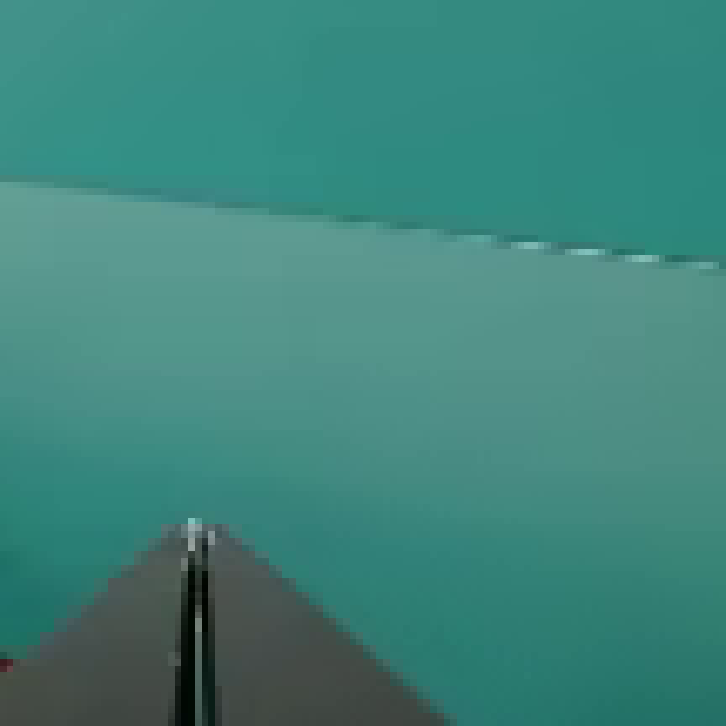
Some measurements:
lens-to-pixel (164, 171) distance: 93.0 centimetres.
est. distance pixel (3, 292) to pixel (339, 278): 21.2 centimetres.
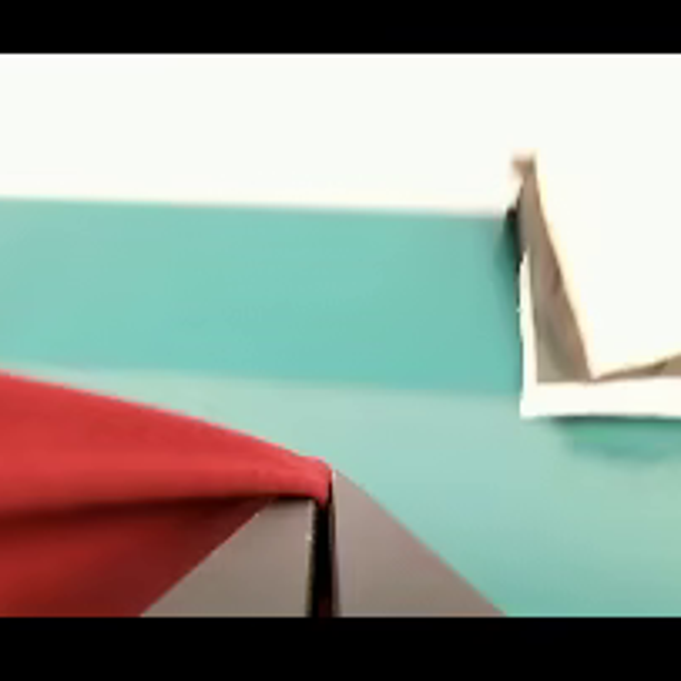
lens-to-pixel (206, 585) distance: 11.0 centimetres.
est. distance pixel (206, 585) to pixel (390, 541): 3.5 centimetres.
